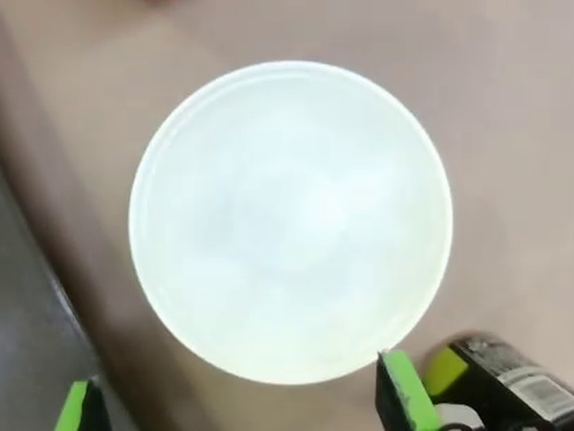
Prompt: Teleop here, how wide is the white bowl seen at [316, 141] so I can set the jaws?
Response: 111 mm

